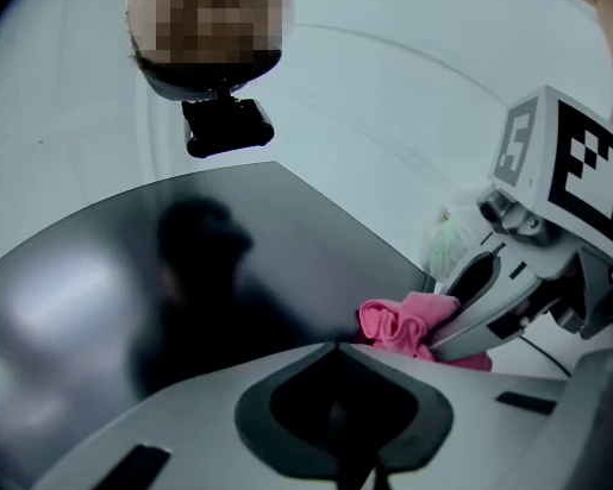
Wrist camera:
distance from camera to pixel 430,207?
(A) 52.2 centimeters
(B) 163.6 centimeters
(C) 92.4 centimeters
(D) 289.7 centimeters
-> (A) 52.2 centimeters
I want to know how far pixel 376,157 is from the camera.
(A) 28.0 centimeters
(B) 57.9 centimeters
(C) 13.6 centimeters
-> (B) 57.9 centimeters
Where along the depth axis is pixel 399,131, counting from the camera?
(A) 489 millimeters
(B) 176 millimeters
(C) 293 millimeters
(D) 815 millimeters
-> (A) 489 millimeters
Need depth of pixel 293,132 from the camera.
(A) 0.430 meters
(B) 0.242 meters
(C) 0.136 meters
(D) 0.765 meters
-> (D) 0.765 meters
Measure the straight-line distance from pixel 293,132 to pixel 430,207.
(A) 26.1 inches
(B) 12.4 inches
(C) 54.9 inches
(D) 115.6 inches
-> (A) 26.1 inches
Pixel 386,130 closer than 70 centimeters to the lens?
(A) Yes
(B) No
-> (A) Yes
